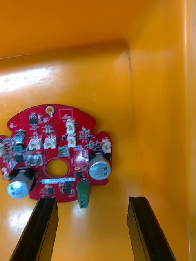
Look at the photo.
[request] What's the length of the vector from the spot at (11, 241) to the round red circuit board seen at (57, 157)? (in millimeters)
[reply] Approximately 100 millimeters.
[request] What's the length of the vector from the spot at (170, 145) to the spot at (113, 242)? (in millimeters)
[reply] Approximately 128 millimeters.
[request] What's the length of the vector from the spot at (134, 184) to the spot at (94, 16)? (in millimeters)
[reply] Approximately 135 millimeters.
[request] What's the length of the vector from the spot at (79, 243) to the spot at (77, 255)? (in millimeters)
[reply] Approximately 14 millimeters.
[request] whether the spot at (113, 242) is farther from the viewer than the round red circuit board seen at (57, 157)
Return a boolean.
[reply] True
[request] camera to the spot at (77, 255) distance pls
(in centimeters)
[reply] It's 16.0 centimeters away.
